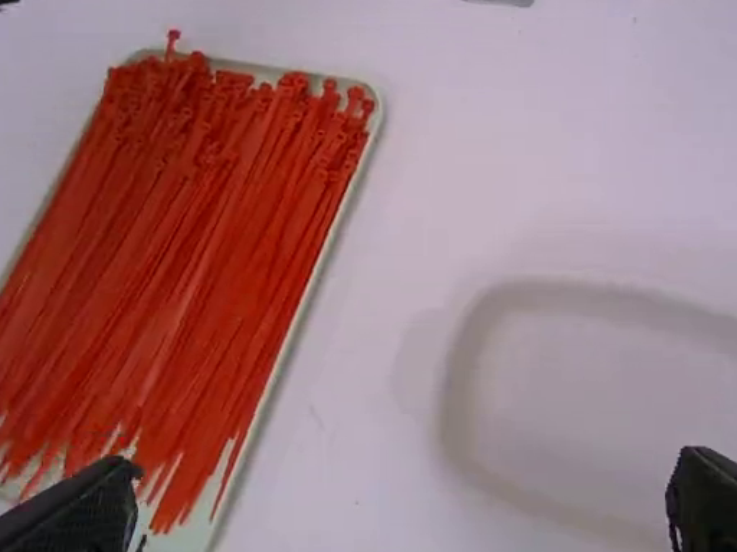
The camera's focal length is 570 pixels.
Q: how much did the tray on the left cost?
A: can't tell from the photo
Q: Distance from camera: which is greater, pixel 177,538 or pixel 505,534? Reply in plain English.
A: Pixel 177,538 is deeper.
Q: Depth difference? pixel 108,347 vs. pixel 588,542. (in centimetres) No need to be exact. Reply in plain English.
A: Pixel 108,347 is farther by 12 centimeters.
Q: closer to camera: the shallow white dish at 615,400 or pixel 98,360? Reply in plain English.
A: The nearer one is the shallow white dish at 615,400.
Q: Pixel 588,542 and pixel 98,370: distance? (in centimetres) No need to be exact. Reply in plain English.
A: I'd say 34 centimeters.
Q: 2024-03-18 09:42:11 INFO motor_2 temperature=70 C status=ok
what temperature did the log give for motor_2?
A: the log gave 70 c for motor_2.
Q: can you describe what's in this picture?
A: a pale tray full of long red zip ties sits on a white surface, with an empty whitish tray or dish shape to the right and dark gripper tips at the bottom corners.
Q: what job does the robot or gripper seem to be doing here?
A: it looks like it's picking or sorting the thin strips, maybe moving them from one tray to another.
